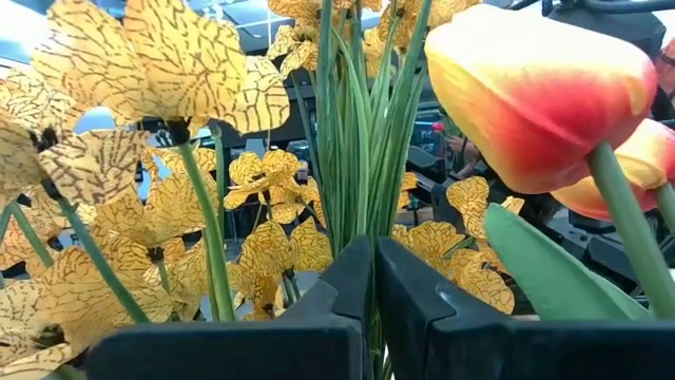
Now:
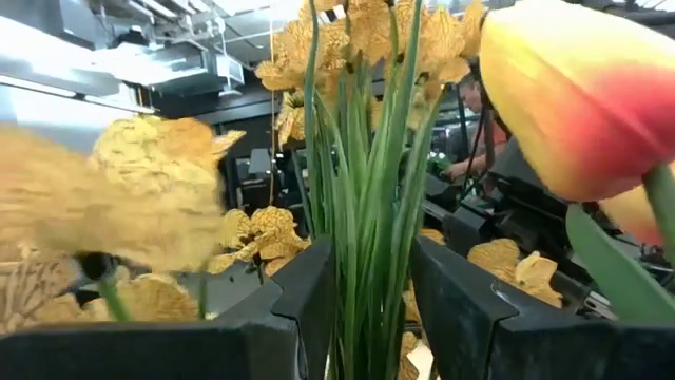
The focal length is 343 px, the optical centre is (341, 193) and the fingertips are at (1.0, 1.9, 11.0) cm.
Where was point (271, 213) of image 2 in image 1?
[279, 156]
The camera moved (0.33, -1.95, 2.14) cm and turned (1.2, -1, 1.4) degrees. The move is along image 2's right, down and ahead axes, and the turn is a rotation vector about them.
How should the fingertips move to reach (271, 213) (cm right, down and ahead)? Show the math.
Match in image 1: (279, 156)
Lens distortion: small
Without the rotation = (279, 156) rotated by (-1.2, 1, -1.4) degrees = (284, 165)
Shift in y = 165 − 213 = -48 px
Pixels from centre = 165 − 193 = -28 px
Depth = (focal length × move down − pixels from centre × move ahead) ÷ shift = (343 × (-1.95) − (-28) × 2.14) ÷ (-48) = (-668.85 − (-59.92)) ÷ (-48) = -608.93 ÷ (-48) = 12.7 cm
Right of the camera = (x − centre x) × depth ÷ focal length = (271 − 341) × 12.7 ÷ 343 = -2.6 cm
Down from the camera = (y − centre y) × depth ÷ focal length = (213 − 193) × 12.7 ÷ 343 = 0.7 cm
From the fingertips = (right, down, depth) − fingertips = (-2.6, 0.7, 12.7) − (1.0, 1.9, 11.0) = (-3.6, -1.2, 1.7) cm
Would closing now pinch that exact spot? no
